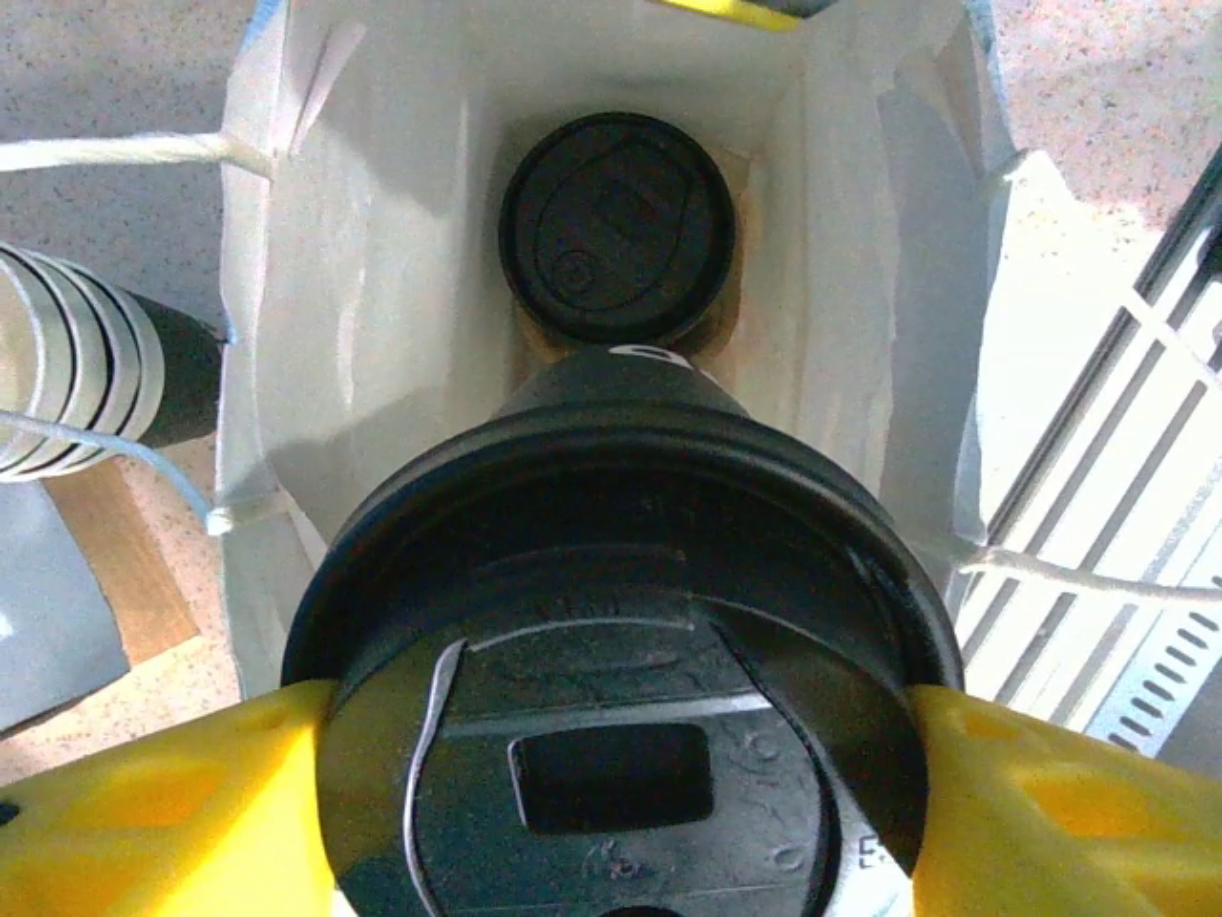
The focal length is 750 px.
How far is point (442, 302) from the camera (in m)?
0.237
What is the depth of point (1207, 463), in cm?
38.5
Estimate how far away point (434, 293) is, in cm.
23.0
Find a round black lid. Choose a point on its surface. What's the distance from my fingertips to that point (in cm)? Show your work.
Where the fingertips would meet: pixel (621, 730), depth ≈ 9.3 cm
Round black lid: pixel (617, 211), depth ≈ 26.6 cm
Forward = object depth - fingertip depth = 26.6 - 9.3 = 17.3 cm
Right of the fingertips ≈ 0.1 cm
Down from the fingertips ≈ -12.3 cm
Total distance = √(forward² + right² + down²) = √(17.3² + 0.1² + (-12.3)²) = 21.2 cm
